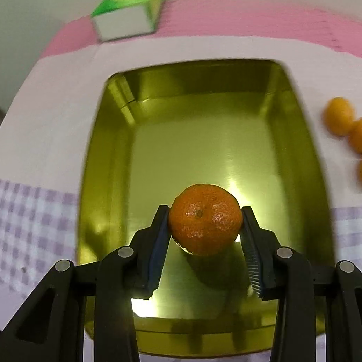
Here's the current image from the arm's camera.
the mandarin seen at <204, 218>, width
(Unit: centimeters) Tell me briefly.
Best guess: 3.6cm.
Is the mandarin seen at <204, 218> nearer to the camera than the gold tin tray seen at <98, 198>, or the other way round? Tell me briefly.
The mandarin, I think.
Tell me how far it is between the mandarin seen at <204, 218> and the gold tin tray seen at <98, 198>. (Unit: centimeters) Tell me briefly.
Best guess: 9.5cm.
